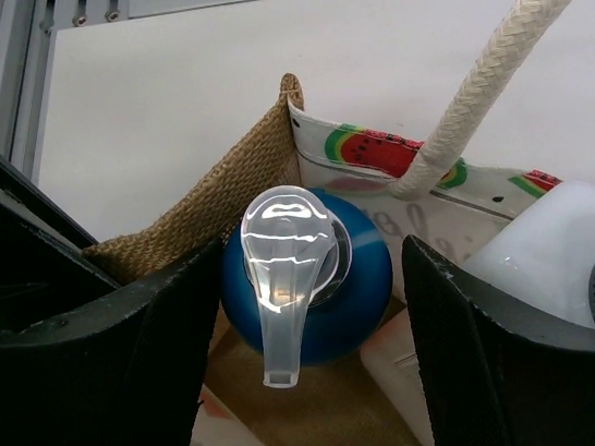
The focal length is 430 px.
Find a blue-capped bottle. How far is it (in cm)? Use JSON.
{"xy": [308, 270], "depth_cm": 10.4}
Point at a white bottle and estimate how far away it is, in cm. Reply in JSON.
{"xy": [389, 358], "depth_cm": 24.0}
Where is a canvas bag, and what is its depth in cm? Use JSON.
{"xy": [338, 407], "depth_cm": 23.8}
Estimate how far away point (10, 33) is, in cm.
35.2
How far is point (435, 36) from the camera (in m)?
0.331
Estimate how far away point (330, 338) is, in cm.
12.2
